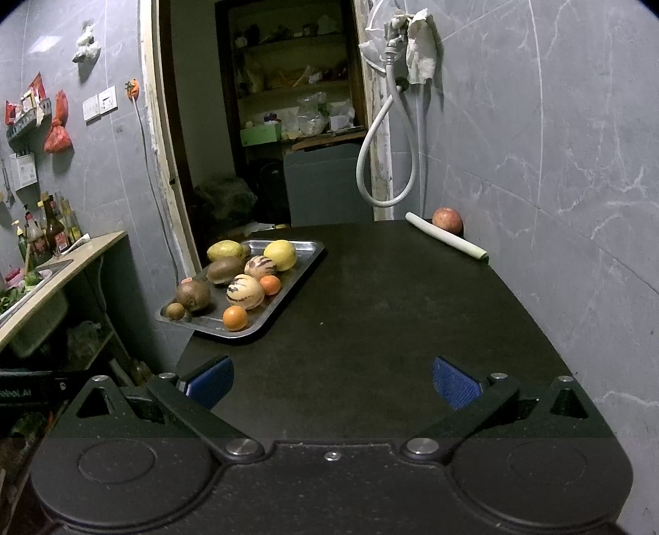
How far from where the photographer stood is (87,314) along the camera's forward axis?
0.998 m

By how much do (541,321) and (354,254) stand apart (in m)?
0.356

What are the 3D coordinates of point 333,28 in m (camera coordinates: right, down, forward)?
(0.000, -1.771, 1.577)

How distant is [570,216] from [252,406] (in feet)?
1.339

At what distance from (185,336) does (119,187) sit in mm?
695

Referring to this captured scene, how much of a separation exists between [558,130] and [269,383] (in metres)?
0.443

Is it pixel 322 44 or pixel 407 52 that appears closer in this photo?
pixel 407 52

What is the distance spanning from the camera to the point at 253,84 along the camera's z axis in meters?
1.776

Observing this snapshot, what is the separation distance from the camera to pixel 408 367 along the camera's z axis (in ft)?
1.061

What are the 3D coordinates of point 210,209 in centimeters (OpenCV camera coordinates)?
(-75.3, -46.5, 175.5)

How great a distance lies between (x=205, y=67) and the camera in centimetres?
163.9

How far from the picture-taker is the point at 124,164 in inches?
33.84

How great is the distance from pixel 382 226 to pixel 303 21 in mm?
1932

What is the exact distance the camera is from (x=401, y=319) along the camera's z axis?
1.302ft

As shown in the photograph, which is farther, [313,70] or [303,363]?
[313,70]

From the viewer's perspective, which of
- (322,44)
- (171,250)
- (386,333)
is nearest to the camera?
(386,333)

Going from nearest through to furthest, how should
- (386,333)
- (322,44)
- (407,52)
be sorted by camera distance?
1. (386,333)
2. (407,52)
3. (322,44)

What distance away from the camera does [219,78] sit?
1.708 metres

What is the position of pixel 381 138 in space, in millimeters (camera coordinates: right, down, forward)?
(148, -450, 865)

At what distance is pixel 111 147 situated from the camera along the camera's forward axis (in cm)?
82.2

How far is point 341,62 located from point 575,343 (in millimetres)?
2194

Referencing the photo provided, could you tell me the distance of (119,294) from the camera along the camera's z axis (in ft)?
3.655
